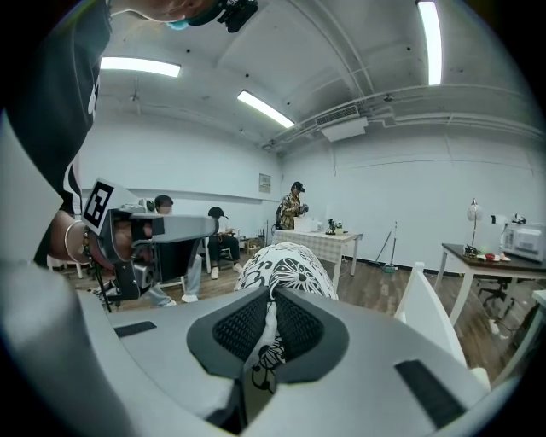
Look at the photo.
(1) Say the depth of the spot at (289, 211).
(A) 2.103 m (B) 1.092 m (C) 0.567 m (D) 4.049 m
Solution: (A) 2.103 m
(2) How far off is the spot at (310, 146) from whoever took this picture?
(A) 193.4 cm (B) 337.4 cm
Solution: (B) 337.4 cm
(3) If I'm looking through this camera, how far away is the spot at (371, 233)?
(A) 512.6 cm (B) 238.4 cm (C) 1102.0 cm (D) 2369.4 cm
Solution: (B) 238.4 cm
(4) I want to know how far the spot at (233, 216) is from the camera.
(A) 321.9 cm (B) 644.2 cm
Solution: (A) 321.9 cm
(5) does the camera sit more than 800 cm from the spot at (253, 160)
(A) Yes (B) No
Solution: (B) No
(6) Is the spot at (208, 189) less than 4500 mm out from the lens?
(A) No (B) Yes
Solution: (B) Yes
